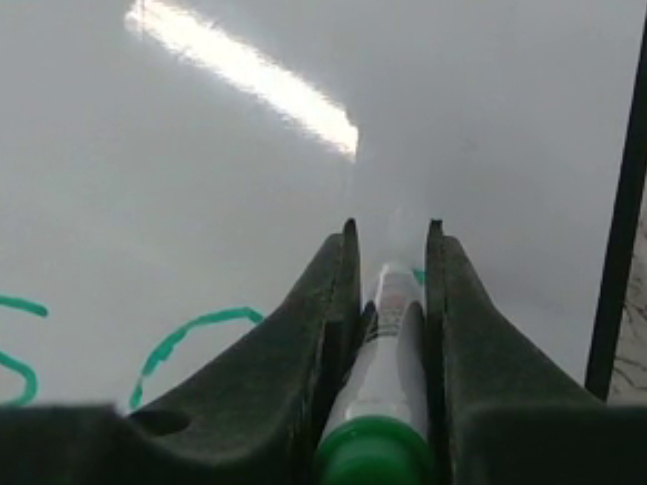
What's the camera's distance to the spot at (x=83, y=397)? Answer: 22.4 centimeters
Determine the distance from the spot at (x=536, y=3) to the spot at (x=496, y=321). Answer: 10.2 centimeters
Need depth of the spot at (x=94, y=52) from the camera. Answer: 20.3 centimeters
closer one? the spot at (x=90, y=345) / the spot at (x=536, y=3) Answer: The spot at (x=536, y=3)
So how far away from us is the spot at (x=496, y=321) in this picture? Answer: 10.9 centimeters
